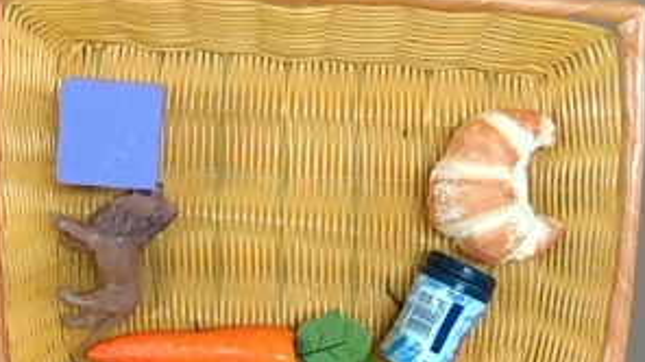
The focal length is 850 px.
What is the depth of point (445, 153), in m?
0.529
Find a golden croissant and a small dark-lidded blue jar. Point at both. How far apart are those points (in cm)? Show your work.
Golden croissant: pixel (491, 186), depth: about 51.4 cm
Small dark-lidded blue jar: pixel (436, 321), depth: about 53.0 cm
Gap in the image plane: about 8.8 cm
Depth gap = 53.0 - 51.4 = 1.6 cm
Straight-line distance = sqrt(gap in the image plane^2 + depth gap^2) = sqrt(8.8^2 + 1.6^2) = 8.9 cm
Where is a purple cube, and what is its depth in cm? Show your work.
Pixel: (110, 134)
Edges: (105, 188), (113, 82)
Apparent size = sqrt((113 - 105)^2 + (188 - 82)^2) = 106 px
Real size: about 6.2 cm
Distance from the camera = focal length * real size / apparent size = 850 * 6.2 / 106 = 49.7 cm
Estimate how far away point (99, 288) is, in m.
0.553
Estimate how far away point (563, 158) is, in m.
0.535
